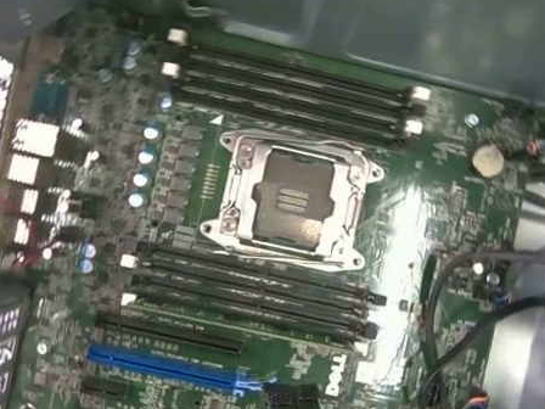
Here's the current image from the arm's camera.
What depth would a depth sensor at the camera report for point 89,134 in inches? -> 11.6in
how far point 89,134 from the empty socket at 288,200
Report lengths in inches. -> 5.1in
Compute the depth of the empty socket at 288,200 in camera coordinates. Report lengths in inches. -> 11.6in
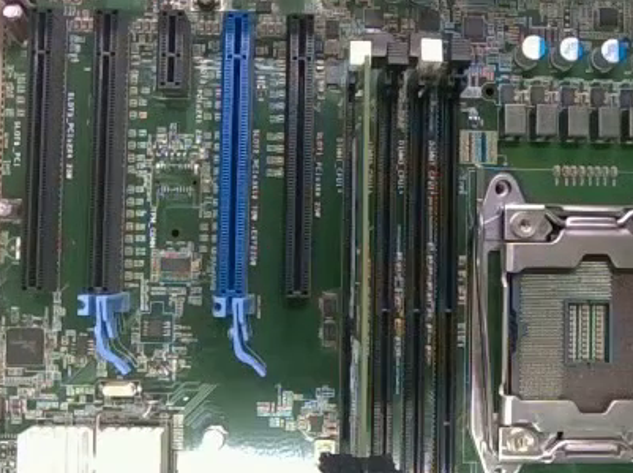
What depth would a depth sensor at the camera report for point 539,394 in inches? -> 7.9in
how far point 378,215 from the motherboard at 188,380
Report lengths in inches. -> 3.2in
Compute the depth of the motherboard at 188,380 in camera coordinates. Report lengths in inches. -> 7.9in
